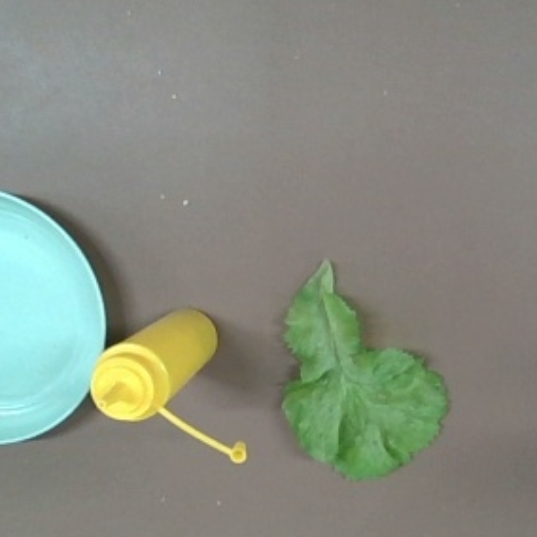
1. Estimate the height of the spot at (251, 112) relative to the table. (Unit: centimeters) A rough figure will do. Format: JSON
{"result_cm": 0}
